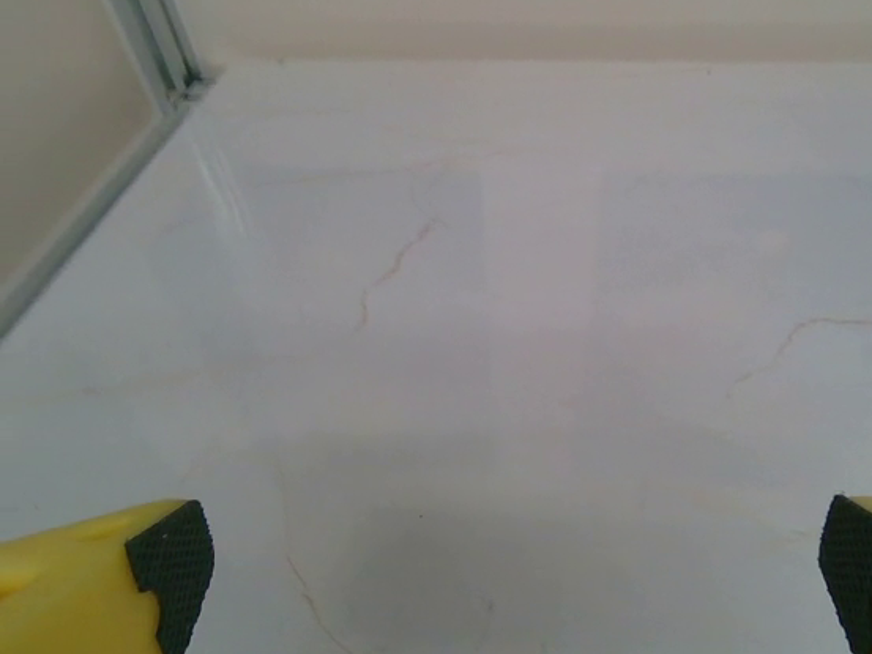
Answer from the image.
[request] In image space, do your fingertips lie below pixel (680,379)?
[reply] yes
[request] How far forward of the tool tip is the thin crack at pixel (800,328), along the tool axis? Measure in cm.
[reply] 20.0 cm
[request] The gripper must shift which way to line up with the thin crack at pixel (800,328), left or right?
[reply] right
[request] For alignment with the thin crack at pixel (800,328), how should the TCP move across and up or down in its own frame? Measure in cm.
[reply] 14.2 cm to the right, 7.3 cm down
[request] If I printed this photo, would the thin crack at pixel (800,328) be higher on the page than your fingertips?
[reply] yes
